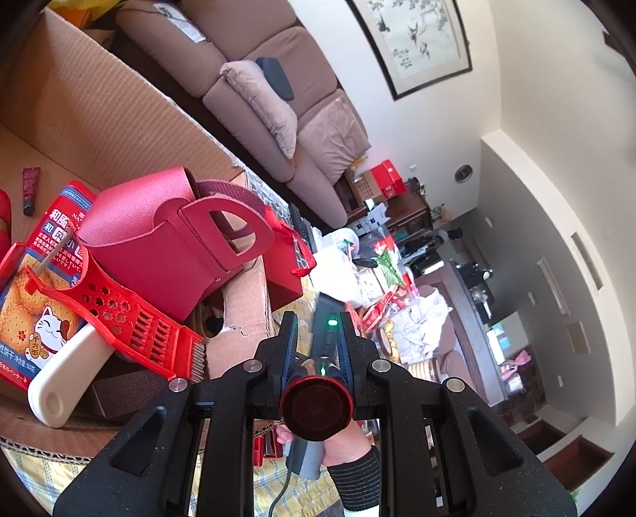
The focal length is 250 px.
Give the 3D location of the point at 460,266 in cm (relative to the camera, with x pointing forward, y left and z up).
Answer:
(214.1, -144.2, -9.5)

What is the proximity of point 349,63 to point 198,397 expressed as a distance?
6.783 feet

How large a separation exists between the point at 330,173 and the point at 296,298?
1.639 meters

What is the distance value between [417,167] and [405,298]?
2261mm

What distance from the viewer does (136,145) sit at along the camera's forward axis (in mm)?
183

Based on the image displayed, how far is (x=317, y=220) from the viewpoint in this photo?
64.35 inches

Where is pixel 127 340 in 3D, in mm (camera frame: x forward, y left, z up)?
(121, 125, -56)

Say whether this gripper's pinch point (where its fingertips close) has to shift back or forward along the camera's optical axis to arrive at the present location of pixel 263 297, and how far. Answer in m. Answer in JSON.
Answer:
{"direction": "forward", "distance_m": 0.054}

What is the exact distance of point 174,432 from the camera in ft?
0.159

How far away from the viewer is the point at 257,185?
646 millimetres

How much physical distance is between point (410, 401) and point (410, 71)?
2.360 metres

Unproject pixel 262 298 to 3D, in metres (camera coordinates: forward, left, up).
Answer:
(0.185, 0.041, -0.032)

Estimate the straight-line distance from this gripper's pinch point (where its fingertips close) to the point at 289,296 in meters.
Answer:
0.200

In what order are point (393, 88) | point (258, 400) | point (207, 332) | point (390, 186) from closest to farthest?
1. point (258, 400)
2. point (207, 332)
3. point (393, 88)
4. point (390, 186)

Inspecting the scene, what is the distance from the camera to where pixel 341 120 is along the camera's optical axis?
5.283 feet

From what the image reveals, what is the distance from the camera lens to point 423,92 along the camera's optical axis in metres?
1.762

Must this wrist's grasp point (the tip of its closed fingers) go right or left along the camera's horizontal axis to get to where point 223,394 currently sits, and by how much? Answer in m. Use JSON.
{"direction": "left", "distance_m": 0.029}

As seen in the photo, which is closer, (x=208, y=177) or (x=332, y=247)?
(x=208, y=177)

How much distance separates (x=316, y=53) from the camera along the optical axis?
1228mm

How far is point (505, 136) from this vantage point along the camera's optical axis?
2.151 metres

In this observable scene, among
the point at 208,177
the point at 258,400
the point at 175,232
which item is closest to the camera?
the point at 258,400

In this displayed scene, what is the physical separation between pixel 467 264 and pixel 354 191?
53.21 inches

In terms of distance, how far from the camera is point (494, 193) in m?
2.779

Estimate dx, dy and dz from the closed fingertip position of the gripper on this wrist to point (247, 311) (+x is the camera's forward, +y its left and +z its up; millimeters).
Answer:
(56, 54, -9)

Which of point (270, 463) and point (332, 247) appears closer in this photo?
point (270, 463)

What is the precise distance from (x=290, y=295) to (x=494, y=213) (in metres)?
4.040

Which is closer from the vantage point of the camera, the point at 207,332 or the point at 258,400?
the point at 258,400
